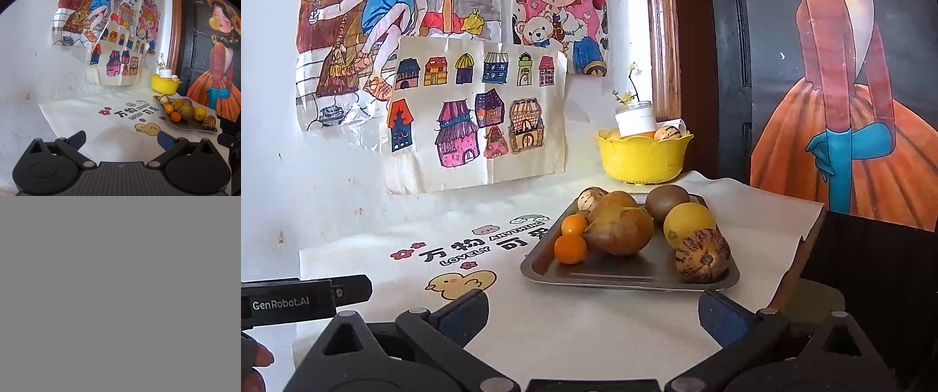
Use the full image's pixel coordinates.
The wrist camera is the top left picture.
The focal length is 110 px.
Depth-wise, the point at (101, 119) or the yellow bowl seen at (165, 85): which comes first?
The nearer one is the point at (101, 119).
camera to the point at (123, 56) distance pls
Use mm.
It's about 461mm away.
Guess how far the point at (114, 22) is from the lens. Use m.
Maybe 0.362m.
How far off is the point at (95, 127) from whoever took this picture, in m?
0.235m.
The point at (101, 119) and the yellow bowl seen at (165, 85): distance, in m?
Somewhere around 0.465m.
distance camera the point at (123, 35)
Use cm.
The camera is 41.2cm from the point at (123, 35).
